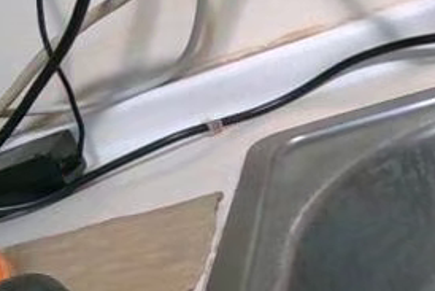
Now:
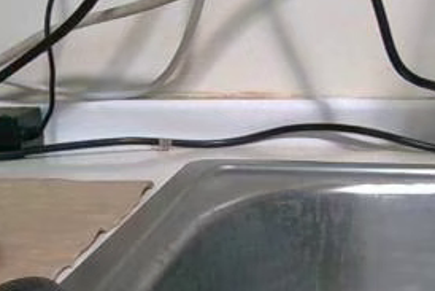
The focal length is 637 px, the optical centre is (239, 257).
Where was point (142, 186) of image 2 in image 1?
[212, 202]
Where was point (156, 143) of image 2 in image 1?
[205, 129]
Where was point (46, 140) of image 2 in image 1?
[89, 165]
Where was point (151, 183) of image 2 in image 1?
[221, 193]
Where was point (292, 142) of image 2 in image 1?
[357, 76]
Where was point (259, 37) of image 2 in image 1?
out of view
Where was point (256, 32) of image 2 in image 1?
out of view
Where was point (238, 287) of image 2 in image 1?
[356, 284]
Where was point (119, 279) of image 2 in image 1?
out of view
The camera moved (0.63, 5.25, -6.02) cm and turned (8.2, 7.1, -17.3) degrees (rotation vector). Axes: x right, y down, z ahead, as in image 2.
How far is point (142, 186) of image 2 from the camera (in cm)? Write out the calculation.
Same point in image 1: (212, 202)
Lens distortion: small
Without the rotation = (212, 202) rotated by (-8.2, -7.1, 17.3) degrees = (137, 274)
Parallax in y = 274 - 186 = 88 px
Pixels from centre = 274 - 257 = 17 px
Depth = (focal length × move down - pixels from centre × move ahead) / parallax = (637 × 5.25 - 17 × (-6.02)) / 88 = (3344.25 - (-102.34)) / 88 = 3446.59 / 88 = 39.2 cm
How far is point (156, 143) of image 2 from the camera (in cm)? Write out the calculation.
Same point in image 1: (205, 129)
Lens distortion: small
Without the rotation = (205, 129) rotated by (-8.2, -7.1, 17.3) degrees = (153, 204)
Parallax in y = 204 - 143 = 61 px
Pixels from centre = 204 - 257 = -53 px
Depth = (focal length × move down - pixels from centre × move ahead) / parallax = (637 × 5.25 - (-53) × (-6.02)) / 61 = (3344.25 - 319.06) / 61 = 3025.19 / 61 = 49.6 cm
